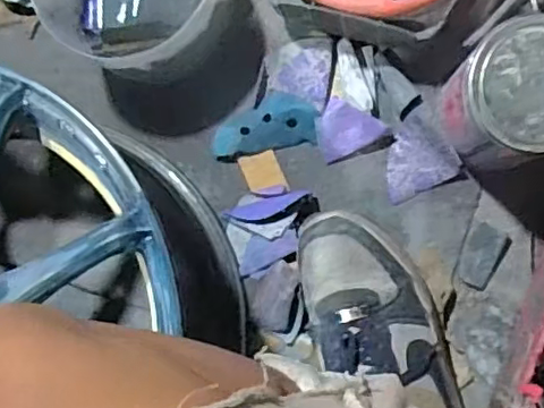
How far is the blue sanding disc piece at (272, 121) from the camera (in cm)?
65.2
